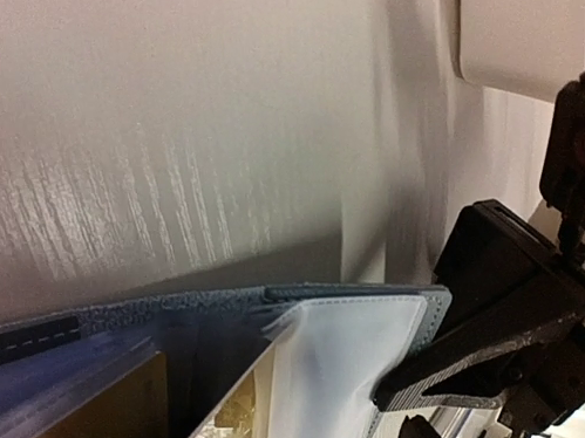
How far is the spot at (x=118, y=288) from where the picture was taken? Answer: 7.2 centimetres
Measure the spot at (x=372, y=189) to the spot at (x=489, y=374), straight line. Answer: 9.3 centimetres
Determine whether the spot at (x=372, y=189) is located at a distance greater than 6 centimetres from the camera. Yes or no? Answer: yes
